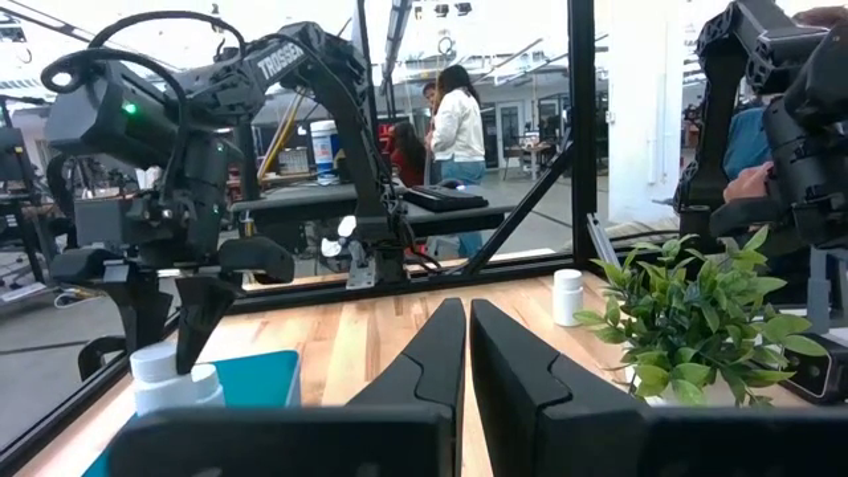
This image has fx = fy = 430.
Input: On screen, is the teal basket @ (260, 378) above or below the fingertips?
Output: below
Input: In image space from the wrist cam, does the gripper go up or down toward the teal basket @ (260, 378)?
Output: down
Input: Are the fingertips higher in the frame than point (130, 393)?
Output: yes
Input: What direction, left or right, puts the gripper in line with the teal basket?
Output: left
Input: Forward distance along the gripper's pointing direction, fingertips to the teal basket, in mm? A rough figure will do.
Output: 269
